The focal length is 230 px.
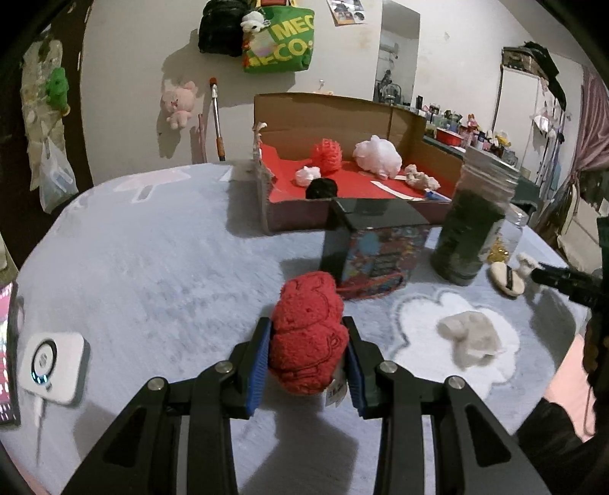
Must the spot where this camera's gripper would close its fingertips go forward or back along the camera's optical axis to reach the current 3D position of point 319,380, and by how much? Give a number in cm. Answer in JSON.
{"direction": "back", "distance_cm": 4.3}

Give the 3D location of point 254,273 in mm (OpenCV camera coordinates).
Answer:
(-41, 8, 188)

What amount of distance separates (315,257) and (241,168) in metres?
0.265

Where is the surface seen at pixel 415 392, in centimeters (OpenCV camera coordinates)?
(3.6, 4.2, 6.3)

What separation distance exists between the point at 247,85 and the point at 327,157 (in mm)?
1007

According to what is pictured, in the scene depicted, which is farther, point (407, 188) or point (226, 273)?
point (407, 188)

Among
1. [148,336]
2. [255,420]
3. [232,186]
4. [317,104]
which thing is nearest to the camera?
[255,420]

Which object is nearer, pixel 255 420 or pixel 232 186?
pixel 255 420

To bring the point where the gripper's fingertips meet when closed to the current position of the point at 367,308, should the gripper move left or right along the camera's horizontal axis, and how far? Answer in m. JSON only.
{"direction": "right", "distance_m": 0.047}

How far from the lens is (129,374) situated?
107 mm

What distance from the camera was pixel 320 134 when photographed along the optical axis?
40.8 cm

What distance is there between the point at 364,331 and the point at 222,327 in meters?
0.097

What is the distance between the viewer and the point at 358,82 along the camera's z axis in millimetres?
1023

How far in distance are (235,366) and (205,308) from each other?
0.090 m

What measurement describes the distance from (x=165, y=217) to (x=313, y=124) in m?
0.318

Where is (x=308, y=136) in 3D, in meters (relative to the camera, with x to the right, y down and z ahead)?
(0.006, -0.248, 0.406)

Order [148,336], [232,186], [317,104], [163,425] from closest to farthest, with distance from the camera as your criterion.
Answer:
[163,425] < [148,336] < [232,186] < [317,104]

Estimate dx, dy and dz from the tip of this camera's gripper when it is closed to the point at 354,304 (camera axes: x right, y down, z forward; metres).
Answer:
(0.038, -0.005, 0.042)

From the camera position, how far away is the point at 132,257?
0.620 ft

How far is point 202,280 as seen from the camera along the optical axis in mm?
176

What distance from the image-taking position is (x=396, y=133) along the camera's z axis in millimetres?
428

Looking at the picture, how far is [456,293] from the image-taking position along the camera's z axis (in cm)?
18.7

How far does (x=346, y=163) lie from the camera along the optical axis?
0.440 metres

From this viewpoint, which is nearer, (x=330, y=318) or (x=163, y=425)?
(x=163, y=425)

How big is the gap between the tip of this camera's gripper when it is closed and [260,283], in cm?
6.4

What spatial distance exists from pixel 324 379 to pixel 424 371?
0.285 ft

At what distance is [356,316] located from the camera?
0.538ft
